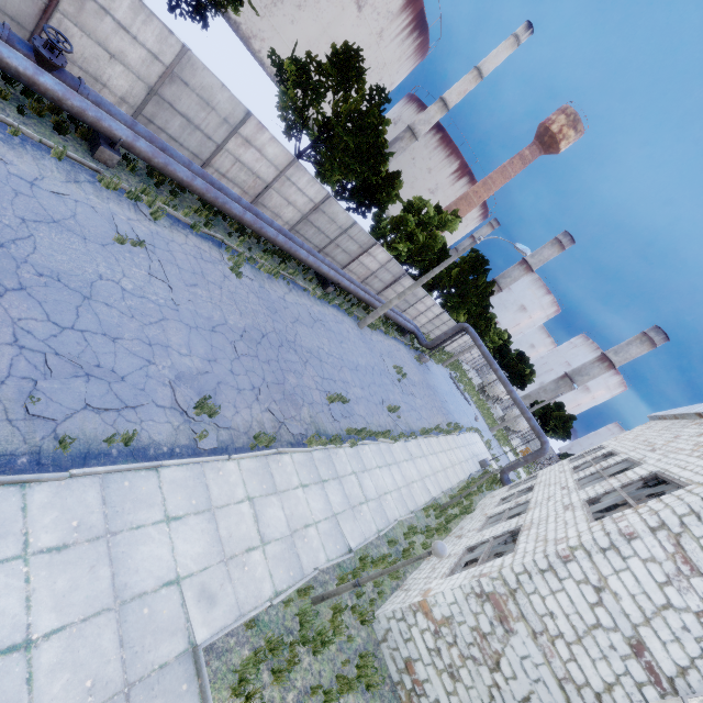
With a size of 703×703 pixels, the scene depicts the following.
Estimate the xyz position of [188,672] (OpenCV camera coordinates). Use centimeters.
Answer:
(-249, 491, 538)

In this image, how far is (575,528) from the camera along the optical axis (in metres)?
8.20

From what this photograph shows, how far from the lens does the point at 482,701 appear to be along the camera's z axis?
7559 mm

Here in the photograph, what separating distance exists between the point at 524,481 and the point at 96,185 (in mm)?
26166

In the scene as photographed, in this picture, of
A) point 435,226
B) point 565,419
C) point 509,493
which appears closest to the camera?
point 509,493

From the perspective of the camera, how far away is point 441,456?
21.4 m

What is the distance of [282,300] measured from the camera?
15703 mm

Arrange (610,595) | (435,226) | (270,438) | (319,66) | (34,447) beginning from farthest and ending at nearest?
(435,226) → (319,66) → (270,438) → (610,595) → (34,447)

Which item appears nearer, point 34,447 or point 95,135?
point 34,447

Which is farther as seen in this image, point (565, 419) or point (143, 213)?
point (565, 419)

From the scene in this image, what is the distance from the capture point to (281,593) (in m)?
7.38

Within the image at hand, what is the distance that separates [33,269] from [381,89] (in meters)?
19.5

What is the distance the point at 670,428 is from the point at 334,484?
14.9 meters

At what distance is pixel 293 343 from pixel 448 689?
1111 centimetres

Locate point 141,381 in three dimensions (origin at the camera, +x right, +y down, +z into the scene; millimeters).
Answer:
(-4530, 651, 7570)

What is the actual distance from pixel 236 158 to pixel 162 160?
4723 millimetres

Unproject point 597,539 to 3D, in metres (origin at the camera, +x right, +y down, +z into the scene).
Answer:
(4.96, 3.80, 7.10)

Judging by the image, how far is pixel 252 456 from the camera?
29.0 ft

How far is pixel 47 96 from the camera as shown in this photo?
29.5ft

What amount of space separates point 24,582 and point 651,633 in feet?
33.4

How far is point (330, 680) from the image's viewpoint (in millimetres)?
7188

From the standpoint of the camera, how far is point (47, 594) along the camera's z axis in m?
4.64

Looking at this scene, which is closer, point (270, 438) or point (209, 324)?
point (270, 438)
